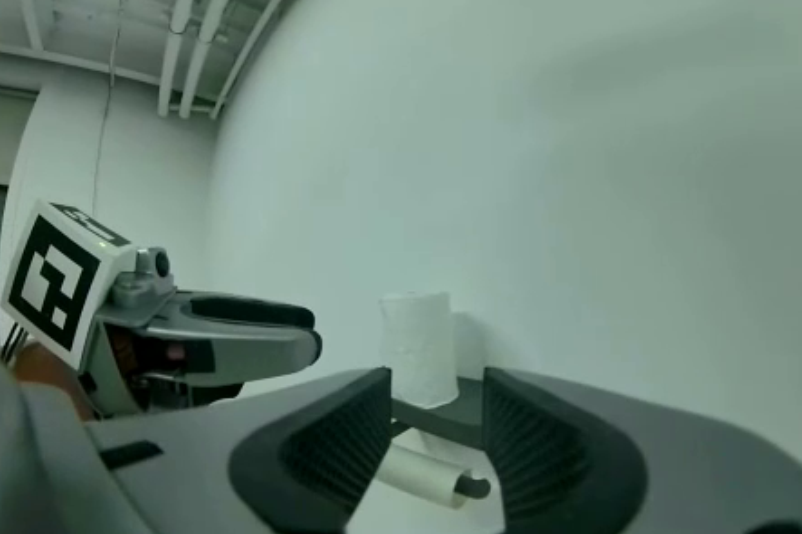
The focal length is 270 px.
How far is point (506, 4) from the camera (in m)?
0.28
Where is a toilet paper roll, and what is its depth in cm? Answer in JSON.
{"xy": [419, 350], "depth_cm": 23.0}
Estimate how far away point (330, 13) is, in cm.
62.1
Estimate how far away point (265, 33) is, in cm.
116.7
